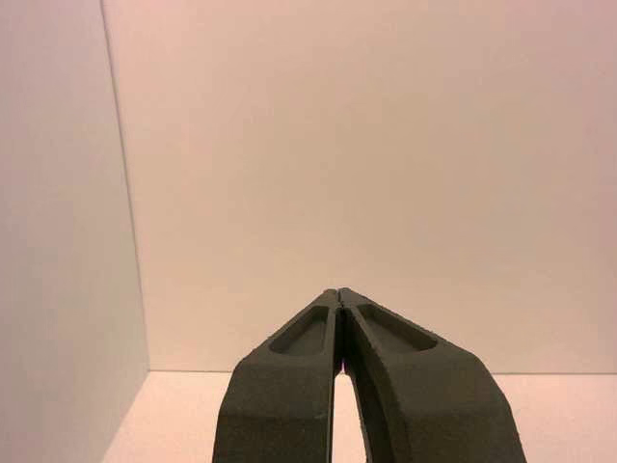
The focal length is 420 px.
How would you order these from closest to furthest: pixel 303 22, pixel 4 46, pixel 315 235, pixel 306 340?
1. pixel 306 340
2. pixel 4 46
3. pixel 303 22
4. pixel 315 235

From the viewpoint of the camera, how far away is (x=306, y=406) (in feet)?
0.234

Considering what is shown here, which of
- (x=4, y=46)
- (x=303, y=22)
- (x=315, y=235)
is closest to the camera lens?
(x=4, y=46)

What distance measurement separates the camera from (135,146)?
0.563 meters

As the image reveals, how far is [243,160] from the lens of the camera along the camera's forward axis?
56.5cm

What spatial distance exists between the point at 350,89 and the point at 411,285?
0.964 feet

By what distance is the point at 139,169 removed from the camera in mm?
573

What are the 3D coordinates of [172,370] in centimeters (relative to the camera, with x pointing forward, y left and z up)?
(67.9, 22.2, -22.8)

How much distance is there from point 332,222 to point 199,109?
233mm

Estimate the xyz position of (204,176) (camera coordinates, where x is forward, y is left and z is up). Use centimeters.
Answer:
(57.4, 14.2, 7.6)

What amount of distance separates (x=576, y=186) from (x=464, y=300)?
22.0 centimetres

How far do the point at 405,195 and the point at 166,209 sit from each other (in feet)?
1.100

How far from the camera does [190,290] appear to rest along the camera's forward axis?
63.2 centimetres

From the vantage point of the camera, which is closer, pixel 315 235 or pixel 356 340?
pixel 356 340

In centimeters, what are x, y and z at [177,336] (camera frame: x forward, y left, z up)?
(65.9, 20.6, -16.6)

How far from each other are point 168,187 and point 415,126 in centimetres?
34.4

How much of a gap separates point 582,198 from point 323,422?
2.074ft

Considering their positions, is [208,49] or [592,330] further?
[592,330]

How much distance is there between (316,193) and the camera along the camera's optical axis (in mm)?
578

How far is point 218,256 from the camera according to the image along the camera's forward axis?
612mm

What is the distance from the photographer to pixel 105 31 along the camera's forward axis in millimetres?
515

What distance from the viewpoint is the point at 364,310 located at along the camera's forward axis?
4.64 inches

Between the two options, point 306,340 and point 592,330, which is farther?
point 592,330
